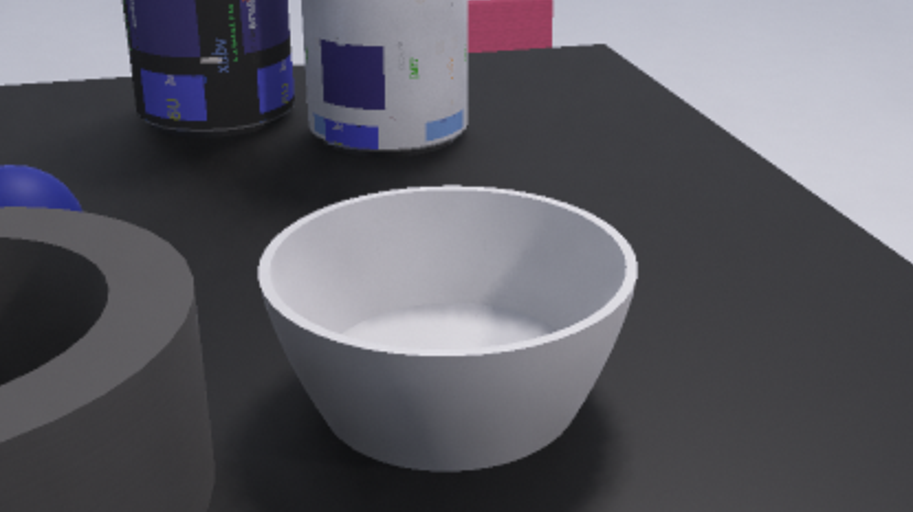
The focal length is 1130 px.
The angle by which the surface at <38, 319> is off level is 90 degrees.
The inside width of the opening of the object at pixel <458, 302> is 9 cm.
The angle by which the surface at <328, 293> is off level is 71 degrees.
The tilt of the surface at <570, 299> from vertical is 20 degrees.
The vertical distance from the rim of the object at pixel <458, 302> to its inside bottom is 3 cm.
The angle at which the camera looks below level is 26 degrees.
